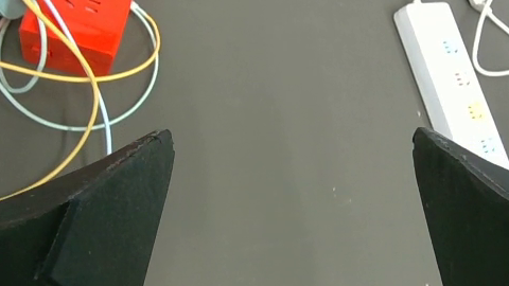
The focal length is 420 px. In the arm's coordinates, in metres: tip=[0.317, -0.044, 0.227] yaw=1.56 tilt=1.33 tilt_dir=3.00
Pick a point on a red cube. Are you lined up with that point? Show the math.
Red cube: pixel (93, 0)
Spot straight below the gripper: (165, 209)
Offset right in the picture ≈ -0.079 m
Offset up in the picture ≈ 0.126 m
Picture right, in the arm's axes = (cos(yaw), sin(yaw)) = (cos(1.56), sin(1.56)) = (0.011, 1.000)
Picture up, in the arm's axes = (-sin(yaw), cos(yaw)) = (-1.000, 0.011)
Move = offset right × picture right + offset up × picture up = -0.079 × (0.011, 1.000) + 0.126 × (-1.000, 0.011) = (-0.127, -0.078) m
Target = tip + move = (0.317, -0.044) + (-0.127, -0.078) = (0.190, -0.122) m
Length of the move = √((-0.127)² + (-0.078)²) = 0.149 m
Lined up (within 0.02 m)? 0.149 ≥ 0.02, so no
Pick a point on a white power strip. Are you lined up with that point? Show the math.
White power strip: pixel (451, 92)
Spot straight below the gripper: (165, 209)
Offset right in the picture ≈ 0.304 m
Offset up in the picture ≈ 0.148 m
Picture right, in the arm's axes = (cos(yaw), sin(yaw)) = (cos(1.56), sin(1.56)) = (0.011, 1.000)
Picture up, in the arm's axes = (-sin(yaw), cos(yaw)) = (-1.000, 0.011)
Move = offset right × picture right + offset up × picture up = 0.304 × (0.011, 1.000) + 0.148 × (-1.000, 0.011) = (-0.145, 0.306) m
Target = tip + move = (0.317, -0.044) + (-0.145, 0.306) = (0.172, 0.262) m
Length of the move = √((-0.145)² + 0.306²) = 0.339 m
Lined up (within 0.02 m)? 0.339 ≥ 0.02, so no
